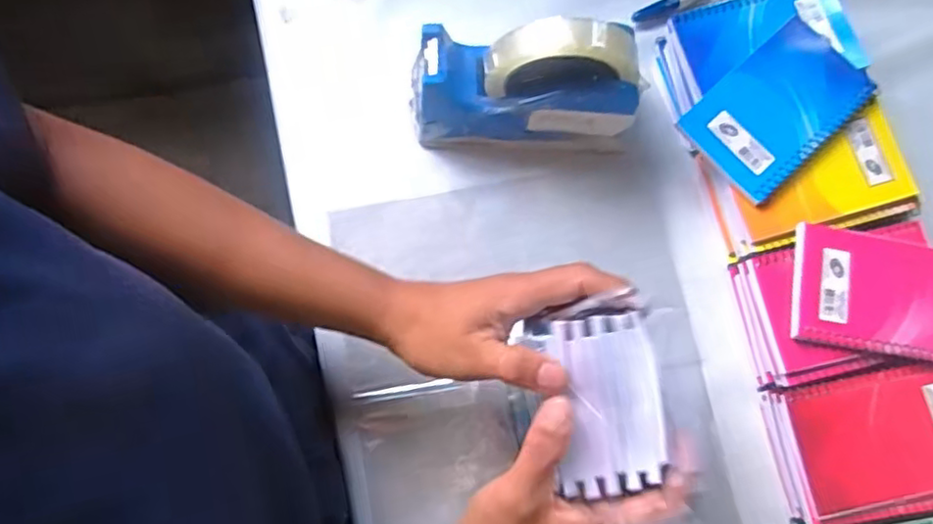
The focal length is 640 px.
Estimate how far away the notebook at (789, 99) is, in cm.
46.1
